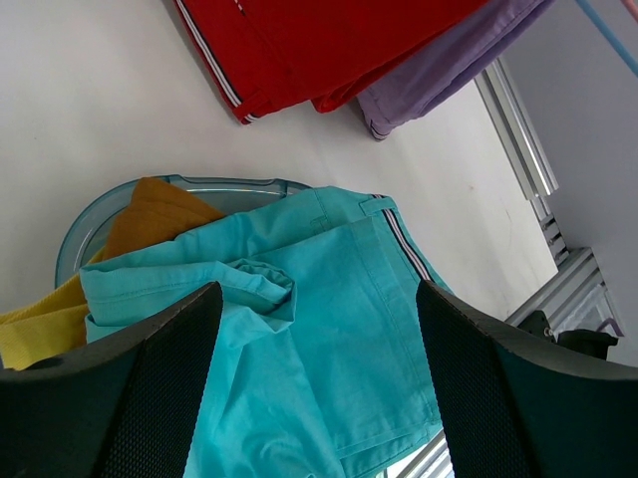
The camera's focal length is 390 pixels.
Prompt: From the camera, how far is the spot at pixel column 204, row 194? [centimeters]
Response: Around 31.7 cm.

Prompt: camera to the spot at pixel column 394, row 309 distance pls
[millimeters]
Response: Maybe 320 mm.

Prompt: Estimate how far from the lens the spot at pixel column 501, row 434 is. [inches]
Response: Roughly 3.2 in.

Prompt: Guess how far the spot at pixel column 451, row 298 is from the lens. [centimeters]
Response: I'd estimate 12.3 cm.

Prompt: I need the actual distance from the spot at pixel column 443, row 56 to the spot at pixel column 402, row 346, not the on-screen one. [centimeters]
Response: The distance is about 25.6 cm.

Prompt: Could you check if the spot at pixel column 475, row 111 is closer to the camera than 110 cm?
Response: Yes.

